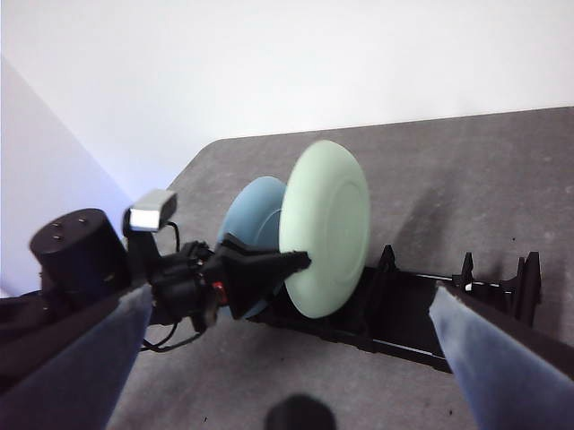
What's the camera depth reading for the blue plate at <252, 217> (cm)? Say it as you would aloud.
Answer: forty-eight centimetres
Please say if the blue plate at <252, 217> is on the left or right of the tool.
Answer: left
